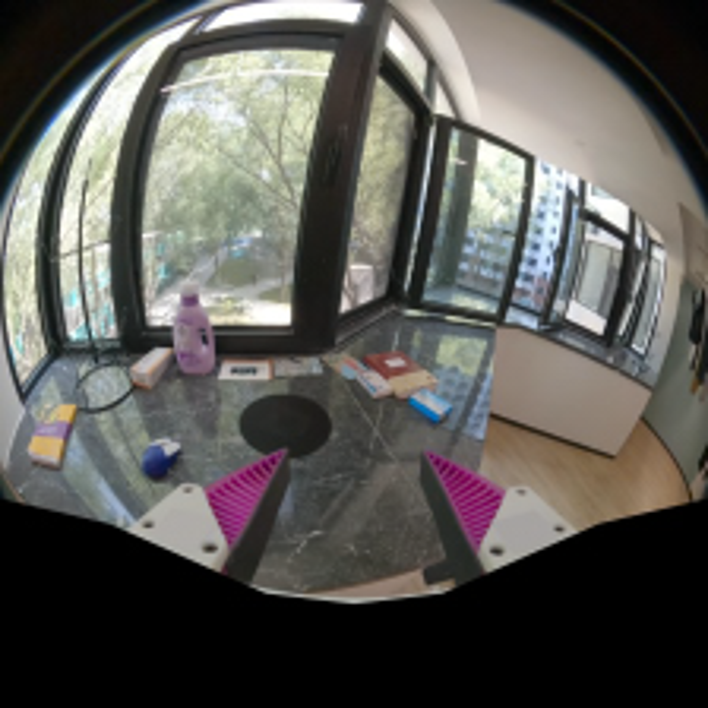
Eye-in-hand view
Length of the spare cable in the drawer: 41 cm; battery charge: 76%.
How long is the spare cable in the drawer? 41 cm
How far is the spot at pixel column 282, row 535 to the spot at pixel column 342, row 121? around 0.962 m
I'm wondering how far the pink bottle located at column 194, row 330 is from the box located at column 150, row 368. around 0.178 m
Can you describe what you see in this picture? A wide-angle view shows an open gripper with pink ribbed fingers over a dark stone-look counter by large windows, with a purple bottle, small boxes, a round black mat and other items on it.
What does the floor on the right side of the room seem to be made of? The floor seems to be made of light-coloured wood or a wood-look material.
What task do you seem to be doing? I seem to be about to handle something on the dark countertop, as my open gripper is over it, but the exact task isn't clear.
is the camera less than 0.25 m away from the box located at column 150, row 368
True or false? false
